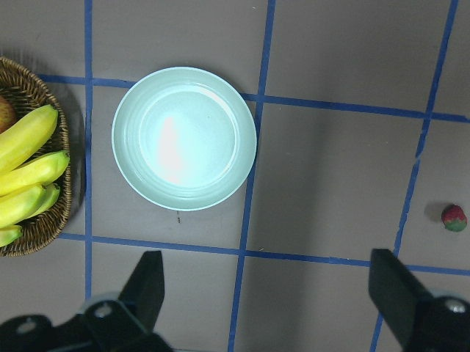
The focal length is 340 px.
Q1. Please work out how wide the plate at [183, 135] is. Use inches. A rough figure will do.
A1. 8 in

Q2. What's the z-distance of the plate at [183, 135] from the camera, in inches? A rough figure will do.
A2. 19 in

